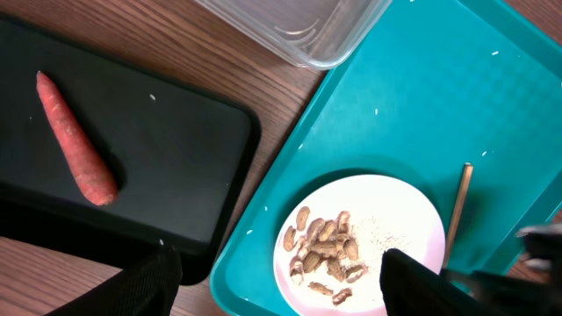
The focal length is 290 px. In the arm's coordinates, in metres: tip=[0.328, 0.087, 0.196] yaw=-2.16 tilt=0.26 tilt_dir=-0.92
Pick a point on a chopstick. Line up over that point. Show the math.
Chopstick: pixel (467, 171)
Where the gripper would land: (264, 151)
Offset right in the picture ≈ 0.220 m
Offset up in the picture ≈ -0.023 m
Picture right, in the arm's axes = (cos(yaw), sin(yaw)) = (cos(-2.16), sin(-2.16)) = (-0.556, -0.831)
Picture up, in the arm's axes = (-sin(yaw), cos(yaw)) = (0.831, -0.556)
Move = offset right × picture right + offset up × picture up = 0.220 × (-0.556, -0.831) + (-0.023) × (0.831, -0.556) = (-0.141, -0.170) m
New position = tip + move = (0.328, 0.087) + (-0.141, -0.170) = (0.187, -0.083) m
Distance to move = √((-0.141)² + (-0.170)²) = 0.221 m
Lined up to begin with (within 0.02 m)? 0.221 ≥ 0.02, so no
